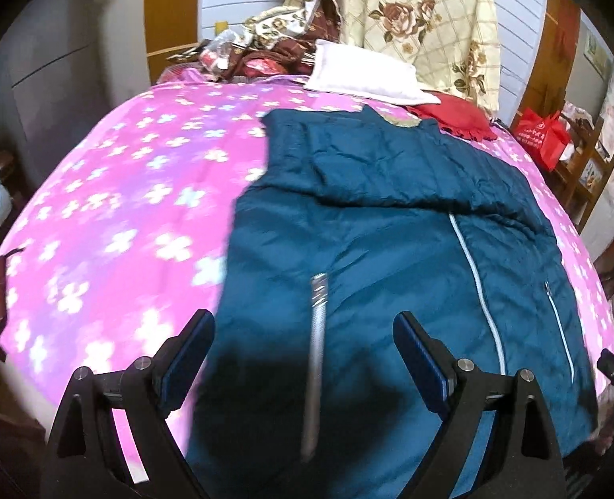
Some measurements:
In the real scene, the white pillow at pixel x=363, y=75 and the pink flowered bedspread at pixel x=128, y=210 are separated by 75.7 cm, point to point.
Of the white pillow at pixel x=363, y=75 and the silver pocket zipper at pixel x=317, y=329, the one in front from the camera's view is the silver pocket zipper.
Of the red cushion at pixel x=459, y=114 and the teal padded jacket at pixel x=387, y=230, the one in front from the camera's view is the teal padded jacket.
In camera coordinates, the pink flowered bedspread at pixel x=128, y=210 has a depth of 26.4 cm.
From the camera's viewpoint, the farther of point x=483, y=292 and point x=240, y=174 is point x=240, y=174.
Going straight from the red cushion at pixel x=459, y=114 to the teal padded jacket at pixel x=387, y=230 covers 67.2 cm.
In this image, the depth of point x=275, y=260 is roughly 21.3 cm.
